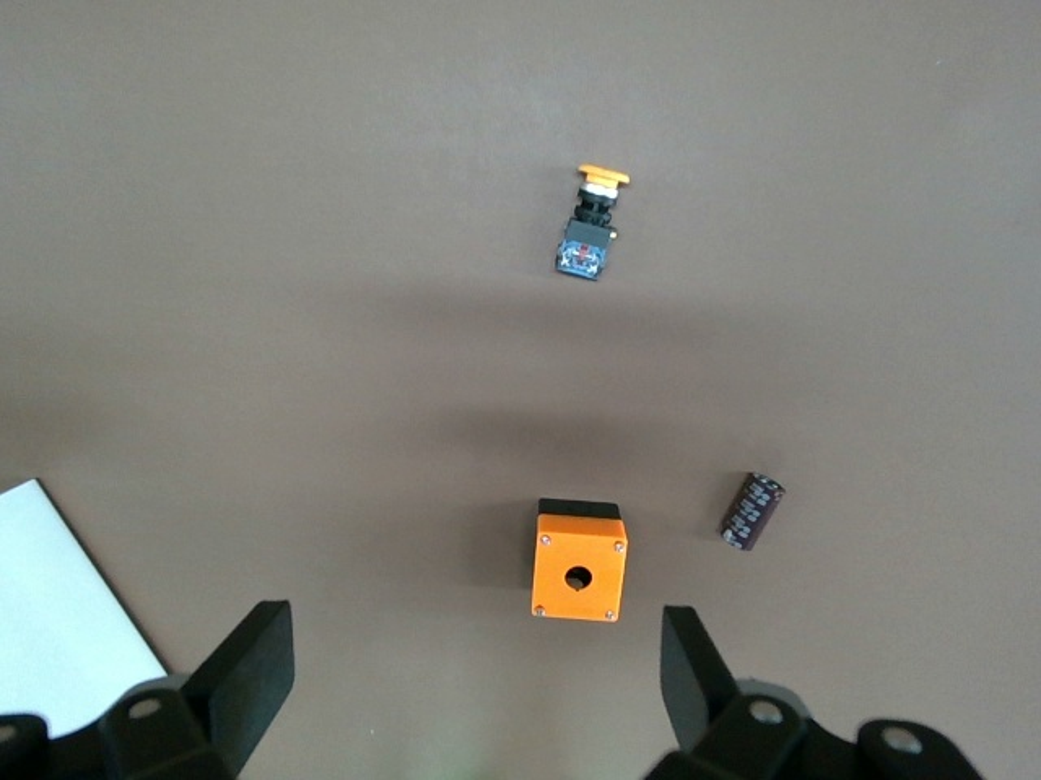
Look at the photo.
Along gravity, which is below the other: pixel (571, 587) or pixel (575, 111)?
pixel (575, 111)
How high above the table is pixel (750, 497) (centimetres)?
about 1.9 cm
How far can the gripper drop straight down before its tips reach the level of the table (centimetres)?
about 37.1 cm
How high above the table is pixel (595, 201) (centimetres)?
about 2.4 cm
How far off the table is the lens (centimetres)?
about 51.1 cm
